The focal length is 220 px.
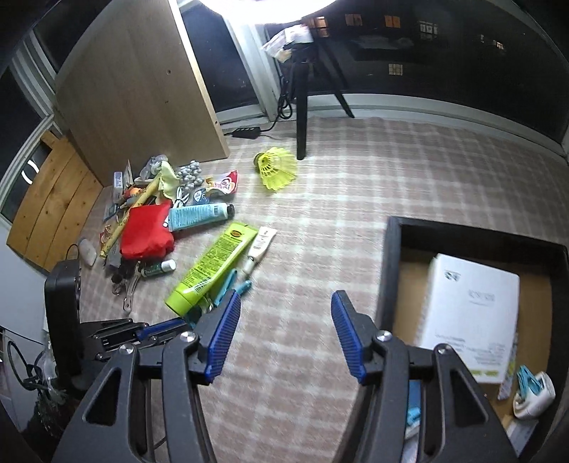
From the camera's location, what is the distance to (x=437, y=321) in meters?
0.16

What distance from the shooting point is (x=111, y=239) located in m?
0.35

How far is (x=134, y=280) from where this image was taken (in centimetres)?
30.4

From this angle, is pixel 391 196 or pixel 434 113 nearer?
pixel 391 196

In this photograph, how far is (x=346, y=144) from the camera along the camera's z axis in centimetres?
34.4

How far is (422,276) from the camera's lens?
0.707 ft

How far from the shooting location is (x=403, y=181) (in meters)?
0.28

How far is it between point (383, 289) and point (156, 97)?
46.2 centimetres

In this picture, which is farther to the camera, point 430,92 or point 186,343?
point 430,92

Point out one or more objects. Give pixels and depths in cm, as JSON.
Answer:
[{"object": "black tray", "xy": [389, 271], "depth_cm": 18.9}]

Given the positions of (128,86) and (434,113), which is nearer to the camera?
(128,86)

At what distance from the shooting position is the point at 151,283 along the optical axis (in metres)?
0.31

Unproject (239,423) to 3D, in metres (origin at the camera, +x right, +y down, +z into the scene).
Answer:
(-0.052, 0.215, 0.183)

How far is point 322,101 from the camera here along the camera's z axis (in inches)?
15.56

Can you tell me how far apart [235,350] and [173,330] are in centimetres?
7.7

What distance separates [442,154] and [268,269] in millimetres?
347

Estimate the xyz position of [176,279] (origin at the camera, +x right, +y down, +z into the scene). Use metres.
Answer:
(-0.162, 0.063, 0.298)

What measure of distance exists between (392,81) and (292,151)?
270 mm
